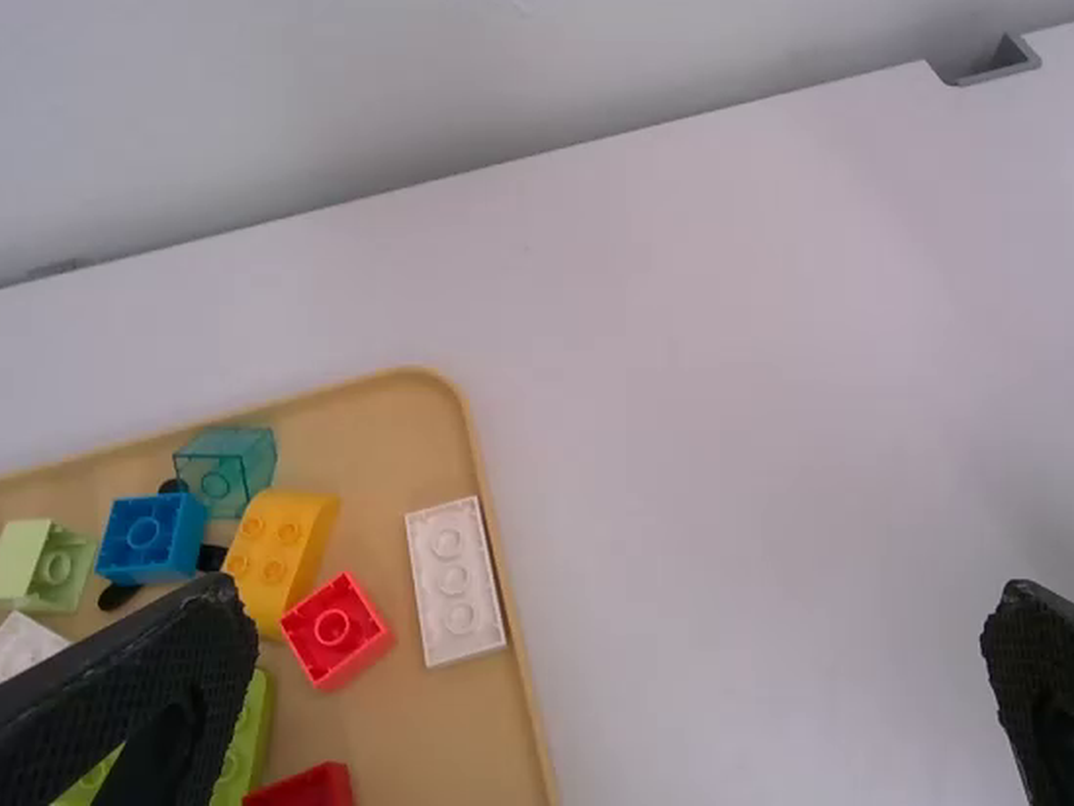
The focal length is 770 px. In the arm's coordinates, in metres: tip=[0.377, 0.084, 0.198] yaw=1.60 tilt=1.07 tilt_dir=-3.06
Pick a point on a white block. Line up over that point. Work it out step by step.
White block: pixel (22, 640)
Where the gripper would land: (673, 785)
Gap right in the image: about -0.261 m
Gap up in the image: about 0.050 m
Image right, in the arm's axes = (cos(yaw), sin(yaw)) = (cos(1.60), sin(1.60)) = (-0.029, 1.000)
Image up, in the arm's axes = (-sin(yaw), cos(yaw)) = (-1.000, -0.029)
Move = gap right * image right + gap up * image up = -0.261 * (-0.029, 1.000) + 0.050 * (-1.000, -0.029) = (-0.042, -0.262) m
Target = tip + move = (0.377, 0.084) + (-0.042, -0.262) = (0.335, -0.178) m
Distance to move = sqrt((-0.042)^2 + (-0.262)^2) = 0.265 m
Lined up before the move (within 0.02 m)? 0.265 >= 0.02, so no
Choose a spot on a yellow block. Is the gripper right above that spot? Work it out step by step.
Yellow block: pixel (284, 531)
Where the gripper would land: (673, 785)
Gap right in the image: about -0.158 m
Gap up in the image: about 0.092 m
Image right, in the arm's axes = (cos(yaw), sin(yaw)) = (cos(1.60), sin(1.60)) = (-0.029, 1.000)
Image up, in the arm's axes = (-sin(yaw), cos(yaw)) = (-1.000, -0.029)
Move = gap right * image right + gap up * image up = -0.158 * (-0.029, 1.000) + 0.092 * (-1.000, -0.029) = (-0.087, -0.161) m
Target = tip + move = (0.377, 0.084) + (-0.087, -0.161) = (0.290, -0.077) m
Distance to move = sqrt((-0.087)^2 + (-0.161)^2) = 0.183 m
Lined up (within 0.02 m)? 0.183 >= 0.02, so no
